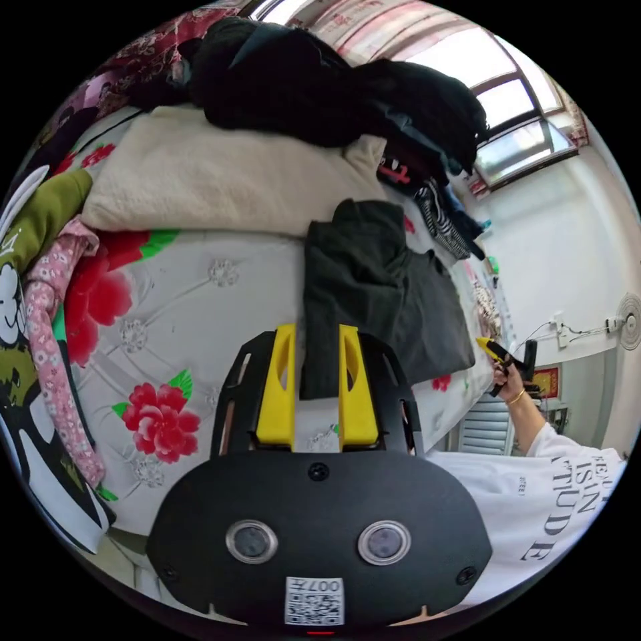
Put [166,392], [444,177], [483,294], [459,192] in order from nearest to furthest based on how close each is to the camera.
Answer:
[166,392]
[444,177]
[483,294]
[459,192]

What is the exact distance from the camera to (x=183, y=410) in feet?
0.50

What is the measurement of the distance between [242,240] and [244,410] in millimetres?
231

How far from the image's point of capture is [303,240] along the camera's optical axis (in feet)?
0.92

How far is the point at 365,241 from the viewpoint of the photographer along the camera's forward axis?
30.2cm

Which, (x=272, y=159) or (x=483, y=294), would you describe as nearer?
(x=272, y=159)

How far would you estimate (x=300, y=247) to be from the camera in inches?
10.75

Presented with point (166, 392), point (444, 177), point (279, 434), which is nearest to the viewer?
point (279, 434)

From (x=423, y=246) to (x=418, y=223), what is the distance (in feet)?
0.38

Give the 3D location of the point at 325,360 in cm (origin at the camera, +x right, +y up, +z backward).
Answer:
(0.3, -4.4, -23.3)

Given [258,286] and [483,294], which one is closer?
[258,286]

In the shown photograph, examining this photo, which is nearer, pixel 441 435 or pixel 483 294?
pixel 441 435

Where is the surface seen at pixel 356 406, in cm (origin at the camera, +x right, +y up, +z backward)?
(1.4, -3.3, -7.2)

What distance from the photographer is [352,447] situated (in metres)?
0.06

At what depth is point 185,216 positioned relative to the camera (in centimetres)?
16.5

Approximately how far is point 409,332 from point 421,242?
37.6 cm

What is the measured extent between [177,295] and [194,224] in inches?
3.59

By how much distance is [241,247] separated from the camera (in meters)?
0.22

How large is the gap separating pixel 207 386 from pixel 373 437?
0.18 metres

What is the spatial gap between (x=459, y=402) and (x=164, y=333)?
0.69 m

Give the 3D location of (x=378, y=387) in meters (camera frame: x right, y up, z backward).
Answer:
(0.025, -0.028, -0.080)

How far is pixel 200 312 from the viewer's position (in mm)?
184

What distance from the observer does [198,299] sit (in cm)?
18.5
